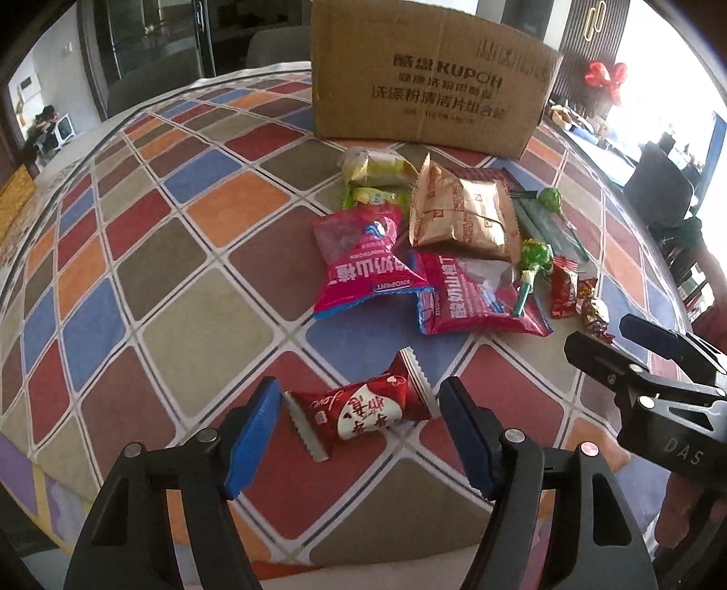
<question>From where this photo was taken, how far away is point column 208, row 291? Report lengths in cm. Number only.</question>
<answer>14.9</answer>
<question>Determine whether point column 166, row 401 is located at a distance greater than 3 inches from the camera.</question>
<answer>Yep.</answer>
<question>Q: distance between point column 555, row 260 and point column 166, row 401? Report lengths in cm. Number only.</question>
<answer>24.7</answer>
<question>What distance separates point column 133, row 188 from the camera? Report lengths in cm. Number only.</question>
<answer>20.4</answer>
